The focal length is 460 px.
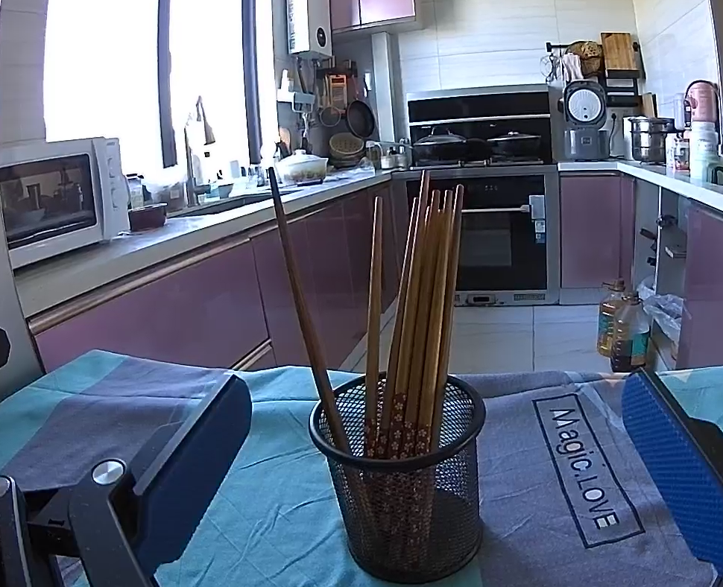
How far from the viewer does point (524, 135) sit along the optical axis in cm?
237.4

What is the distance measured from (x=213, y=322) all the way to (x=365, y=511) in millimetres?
971

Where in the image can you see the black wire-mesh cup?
[405,488]

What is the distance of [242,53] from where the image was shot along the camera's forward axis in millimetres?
2288

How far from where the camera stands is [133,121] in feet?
5.235

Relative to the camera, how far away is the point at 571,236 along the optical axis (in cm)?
225.3

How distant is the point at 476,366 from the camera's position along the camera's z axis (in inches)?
76.01

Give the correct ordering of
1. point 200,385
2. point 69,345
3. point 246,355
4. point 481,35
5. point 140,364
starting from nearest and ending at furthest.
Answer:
point 200,385 < point 140,364 < point 69,345 < point 246,355 < point 481,35

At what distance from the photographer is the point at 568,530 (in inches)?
9.10

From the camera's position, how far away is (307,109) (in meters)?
2.548

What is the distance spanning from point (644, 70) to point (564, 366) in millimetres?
1949

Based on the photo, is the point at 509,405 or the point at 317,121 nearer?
the point at 509,405

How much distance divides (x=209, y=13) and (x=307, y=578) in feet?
8.067

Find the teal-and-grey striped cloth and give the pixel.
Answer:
(581,570)

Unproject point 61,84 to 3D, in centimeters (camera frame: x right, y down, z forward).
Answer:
(-107.7, -67.1, 121.5)

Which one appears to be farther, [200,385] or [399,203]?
[399,203]

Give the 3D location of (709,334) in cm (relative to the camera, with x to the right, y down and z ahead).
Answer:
(93.9, 13.5, 98.5)

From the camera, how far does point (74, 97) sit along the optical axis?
1.287 meters

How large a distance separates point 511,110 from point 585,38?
72.9 cm
